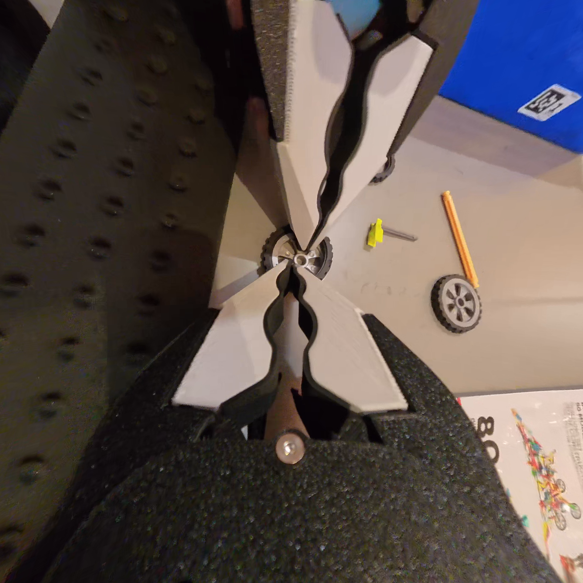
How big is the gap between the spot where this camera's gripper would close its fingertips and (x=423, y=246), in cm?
11.7

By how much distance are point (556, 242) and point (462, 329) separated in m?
0.18

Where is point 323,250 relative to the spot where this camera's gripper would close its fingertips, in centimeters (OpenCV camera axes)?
(2.1, -1.2, 1.0)

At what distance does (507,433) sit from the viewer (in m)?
0.18

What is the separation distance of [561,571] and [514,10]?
394 mm

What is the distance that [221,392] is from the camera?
0.07 m

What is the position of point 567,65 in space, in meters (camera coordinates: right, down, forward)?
(0.232, -0.190, 0.206)

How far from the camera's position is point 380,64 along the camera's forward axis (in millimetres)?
97

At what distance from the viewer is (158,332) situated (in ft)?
0.36

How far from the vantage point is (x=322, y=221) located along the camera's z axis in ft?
0.45

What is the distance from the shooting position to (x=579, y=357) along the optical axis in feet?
0.76

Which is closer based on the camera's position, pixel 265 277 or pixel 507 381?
pixel 265 277

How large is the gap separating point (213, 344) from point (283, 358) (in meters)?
0.07

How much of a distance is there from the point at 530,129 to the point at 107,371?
0.44 m

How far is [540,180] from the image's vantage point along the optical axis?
27.0 cm

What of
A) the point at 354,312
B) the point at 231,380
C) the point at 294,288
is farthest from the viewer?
the point at 294,288

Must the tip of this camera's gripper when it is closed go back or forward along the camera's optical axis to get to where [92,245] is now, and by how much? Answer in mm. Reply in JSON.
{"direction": "back", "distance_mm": 44}

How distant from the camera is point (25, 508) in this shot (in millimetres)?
87

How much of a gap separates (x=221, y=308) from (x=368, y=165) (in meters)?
0.10

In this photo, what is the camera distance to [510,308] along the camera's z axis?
8.50 inches

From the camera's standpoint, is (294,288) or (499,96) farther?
(499,96)

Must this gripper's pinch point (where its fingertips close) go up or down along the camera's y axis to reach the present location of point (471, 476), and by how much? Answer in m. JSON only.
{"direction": "down", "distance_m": 0.053}

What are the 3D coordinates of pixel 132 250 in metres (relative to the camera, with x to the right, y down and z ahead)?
(-0.074, -0.019, 0.113)

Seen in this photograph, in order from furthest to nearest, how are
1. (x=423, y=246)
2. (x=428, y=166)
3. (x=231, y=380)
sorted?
(x=428, y=166) → (x=423, y=246) → (x=231, y=380)

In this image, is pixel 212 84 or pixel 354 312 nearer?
pixel 354 312

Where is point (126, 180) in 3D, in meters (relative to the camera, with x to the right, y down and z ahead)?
(-0.080, -0.053, 0.118)

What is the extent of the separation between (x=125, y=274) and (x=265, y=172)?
10.8cm
